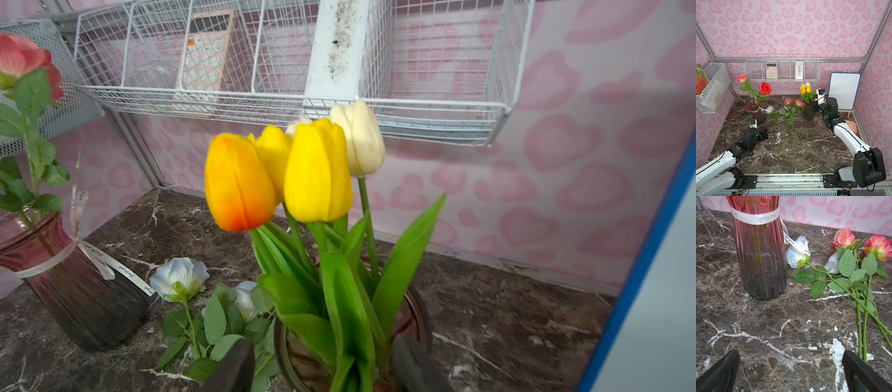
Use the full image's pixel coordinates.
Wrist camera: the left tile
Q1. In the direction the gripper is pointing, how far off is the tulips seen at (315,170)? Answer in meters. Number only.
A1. 0.041

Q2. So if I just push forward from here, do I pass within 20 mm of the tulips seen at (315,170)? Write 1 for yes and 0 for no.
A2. 0

